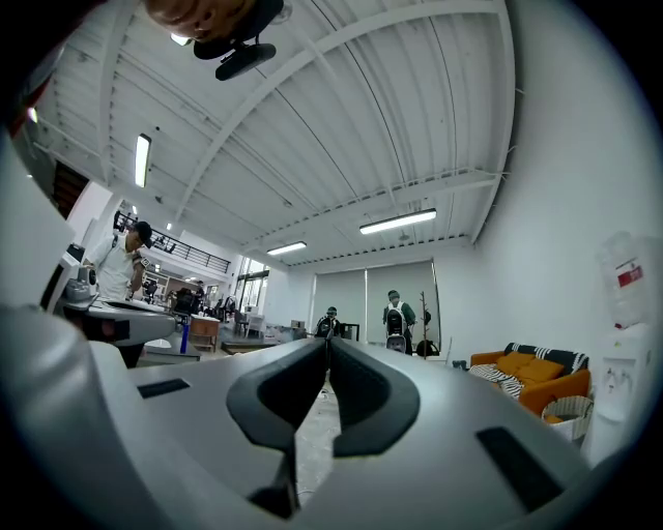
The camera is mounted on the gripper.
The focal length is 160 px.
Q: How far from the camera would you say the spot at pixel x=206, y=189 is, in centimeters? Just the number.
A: 216.8
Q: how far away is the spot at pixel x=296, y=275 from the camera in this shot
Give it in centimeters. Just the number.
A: 513.9
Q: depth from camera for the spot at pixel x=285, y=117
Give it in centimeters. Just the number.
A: 126.6
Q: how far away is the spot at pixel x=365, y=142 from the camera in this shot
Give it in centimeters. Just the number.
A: 150.3
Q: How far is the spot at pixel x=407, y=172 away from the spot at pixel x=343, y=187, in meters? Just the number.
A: 0.913
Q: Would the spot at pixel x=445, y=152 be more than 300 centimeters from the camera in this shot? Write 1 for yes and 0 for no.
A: 0
